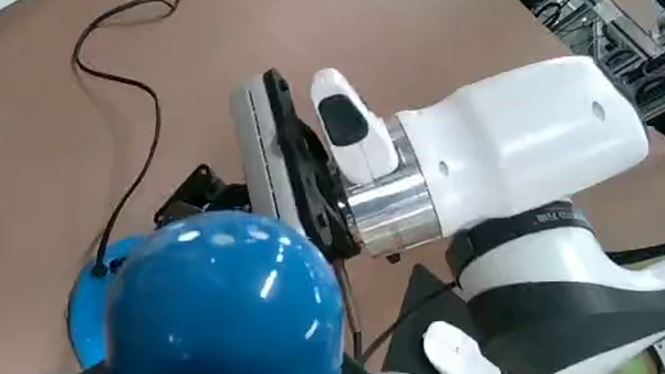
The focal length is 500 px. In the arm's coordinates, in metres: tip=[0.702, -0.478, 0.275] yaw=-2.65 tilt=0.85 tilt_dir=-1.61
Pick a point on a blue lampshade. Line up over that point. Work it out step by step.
Blue lampshade: at (225, 341)
Spot straight below the gripper: (240, 335)
Gap right in the picture ~ -0.025 m
Gap up in the picture ~ -0.015 m
Picture right, in the arm's axes = (cos(yaw), sin(yaw)) = (cos(-2.65), sin(-2.65)) = (-0.882, -0.472)
Picture up, in the arm's axes = (-sin(yaw), cos(yaw)) = (0.472, -0.882)
Move = gap right * picture right + gap up * picture up = -0.025 * (-0.882, -0.472) + (-0.015) * (0.472, -0.882) = (0.015, 0.025) m
New position = tip + move = (0.702, -0.478) + (0.015, 0.025) = (0.717, -0.453) m
Distance to move = sqrt(0.015**2 + 0.025**2) = 0.029 m
Lined up before moving (within 0.02 m)? 0.029 >= 0.02, so no
